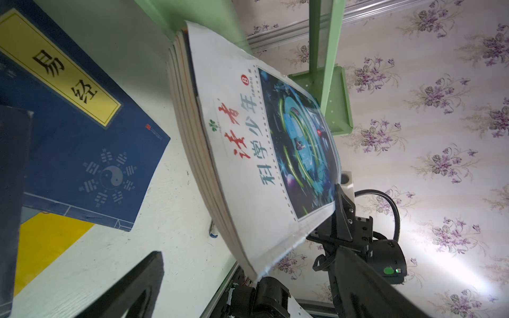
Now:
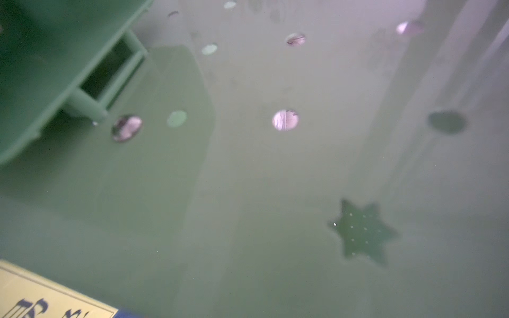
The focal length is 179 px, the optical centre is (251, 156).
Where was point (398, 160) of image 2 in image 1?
out of view
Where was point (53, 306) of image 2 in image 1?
[68, 69]
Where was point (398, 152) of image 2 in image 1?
out of view
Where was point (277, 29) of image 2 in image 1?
out of view
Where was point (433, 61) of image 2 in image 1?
out of view
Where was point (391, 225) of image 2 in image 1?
out of view
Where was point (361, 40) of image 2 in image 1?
out of view
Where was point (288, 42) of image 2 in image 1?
out of view
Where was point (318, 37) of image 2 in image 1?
out of view
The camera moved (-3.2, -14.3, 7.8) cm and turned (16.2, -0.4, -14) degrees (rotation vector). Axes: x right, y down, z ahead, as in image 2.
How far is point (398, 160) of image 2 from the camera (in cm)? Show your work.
Same point in image 1: out of view, so can't triangulate
Estimated depth ≈ 3.4 cm
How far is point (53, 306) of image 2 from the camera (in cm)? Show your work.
Same point in image 1: (68, 69)
Lens distortion: small, but non-square pixels can throw off triangulation
Estimated depth ≈ 10.2 cm
